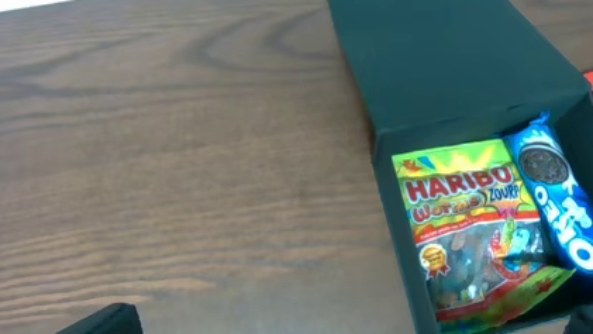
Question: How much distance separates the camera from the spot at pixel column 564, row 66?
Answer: roughly 40 cm

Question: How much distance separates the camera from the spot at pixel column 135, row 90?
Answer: roughly 52 cm

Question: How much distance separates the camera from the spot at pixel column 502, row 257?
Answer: roughly 40 cm

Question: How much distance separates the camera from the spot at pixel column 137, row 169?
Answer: roughly 49 cm

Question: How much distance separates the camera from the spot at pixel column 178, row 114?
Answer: roughly 50 cm

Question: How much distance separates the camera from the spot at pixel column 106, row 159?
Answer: roughly 49 cm

